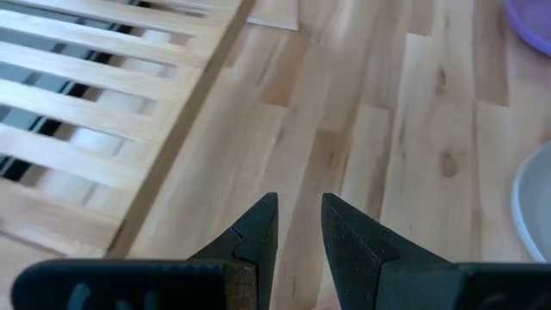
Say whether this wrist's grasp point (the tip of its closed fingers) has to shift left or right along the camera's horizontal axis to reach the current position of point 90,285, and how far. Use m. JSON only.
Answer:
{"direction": "left", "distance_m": 0.034}

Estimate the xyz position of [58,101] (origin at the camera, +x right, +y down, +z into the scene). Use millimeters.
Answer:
(-124, -32, 156)

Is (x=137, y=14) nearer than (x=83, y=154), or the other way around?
(x=83, y=154)

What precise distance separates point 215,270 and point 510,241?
344 mm

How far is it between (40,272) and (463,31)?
0.516 metres

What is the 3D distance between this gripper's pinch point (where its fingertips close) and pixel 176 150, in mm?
87

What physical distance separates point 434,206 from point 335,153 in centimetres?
11.8

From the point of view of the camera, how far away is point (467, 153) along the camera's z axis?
318 millimetres

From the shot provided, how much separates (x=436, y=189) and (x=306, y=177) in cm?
14.0

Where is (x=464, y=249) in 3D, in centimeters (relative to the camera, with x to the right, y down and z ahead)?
(18.5, 9.0, 27.3)

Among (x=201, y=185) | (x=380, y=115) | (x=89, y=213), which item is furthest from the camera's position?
(x=380, y=115)

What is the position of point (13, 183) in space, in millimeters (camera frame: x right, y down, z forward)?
(-129, 13, 135)

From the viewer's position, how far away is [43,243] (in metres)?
0.124

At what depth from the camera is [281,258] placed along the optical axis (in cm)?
27.7

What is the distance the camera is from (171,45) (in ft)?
0.574

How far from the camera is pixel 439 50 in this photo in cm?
38.9

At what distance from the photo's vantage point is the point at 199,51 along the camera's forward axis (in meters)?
0.172

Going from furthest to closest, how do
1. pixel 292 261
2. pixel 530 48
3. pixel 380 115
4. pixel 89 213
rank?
pixel 530 48, pixel 380 115, pixel 292 261, pixel 89 213

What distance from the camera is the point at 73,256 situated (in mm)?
121

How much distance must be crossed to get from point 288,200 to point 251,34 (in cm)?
26.2

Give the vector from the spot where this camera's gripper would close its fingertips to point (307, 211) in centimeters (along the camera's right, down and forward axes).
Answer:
(2.2, 3.8, 18.7)

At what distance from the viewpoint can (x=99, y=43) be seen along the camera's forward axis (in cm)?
17.6

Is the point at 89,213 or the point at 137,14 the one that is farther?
the point at 137,14

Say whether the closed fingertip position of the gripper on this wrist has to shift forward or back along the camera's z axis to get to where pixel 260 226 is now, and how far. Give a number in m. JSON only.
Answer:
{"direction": "back", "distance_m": 0.034}

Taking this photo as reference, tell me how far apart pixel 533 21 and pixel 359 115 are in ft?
1.000

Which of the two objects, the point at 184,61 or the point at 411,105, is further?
the point at 411,105

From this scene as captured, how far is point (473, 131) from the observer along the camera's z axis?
0.330m
